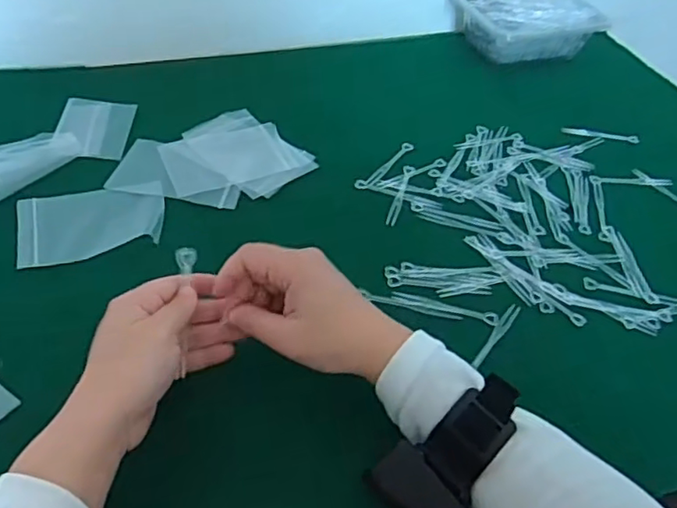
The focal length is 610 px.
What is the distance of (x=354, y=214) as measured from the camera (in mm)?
553

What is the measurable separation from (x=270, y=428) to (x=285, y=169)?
0.23m

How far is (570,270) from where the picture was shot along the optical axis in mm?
529

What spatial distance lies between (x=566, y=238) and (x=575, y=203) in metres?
0.05

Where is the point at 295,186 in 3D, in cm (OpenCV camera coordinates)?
(-4.0, -6.4, 56.8)

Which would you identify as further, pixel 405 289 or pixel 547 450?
pixel 405 289

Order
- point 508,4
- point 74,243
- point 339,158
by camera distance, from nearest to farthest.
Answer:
point 74,243 → point 339,158 → point 508,4

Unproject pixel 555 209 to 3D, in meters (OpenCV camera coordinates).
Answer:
(0.209, -0.044, 0.584)

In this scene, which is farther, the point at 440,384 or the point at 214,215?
the point at 214,215

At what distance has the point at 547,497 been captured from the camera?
0.34 meters

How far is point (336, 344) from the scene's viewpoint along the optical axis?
0.39 m

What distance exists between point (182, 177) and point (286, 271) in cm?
21.9

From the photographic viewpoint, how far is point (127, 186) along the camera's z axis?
54.8 cm

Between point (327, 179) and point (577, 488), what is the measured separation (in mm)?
342

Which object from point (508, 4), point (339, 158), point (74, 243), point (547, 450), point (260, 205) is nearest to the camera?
point (547, 450)

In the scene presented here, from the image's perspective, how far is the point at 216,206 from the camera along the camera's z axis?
54.6 centimetres

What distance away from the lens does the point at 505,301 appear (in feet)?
1.65

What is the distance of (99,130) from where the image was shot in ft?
1.95

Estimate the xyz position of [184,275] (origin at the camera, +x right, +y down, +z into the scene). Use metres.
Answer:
(-0.106, 0.014, 0.420)

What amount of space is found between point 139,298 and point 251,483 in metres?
0.21

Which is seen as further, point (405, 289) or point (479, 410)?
point (405, 289)

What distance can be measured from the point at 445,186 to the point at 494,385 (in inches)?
10.10

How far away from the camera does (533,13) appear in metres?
0.72
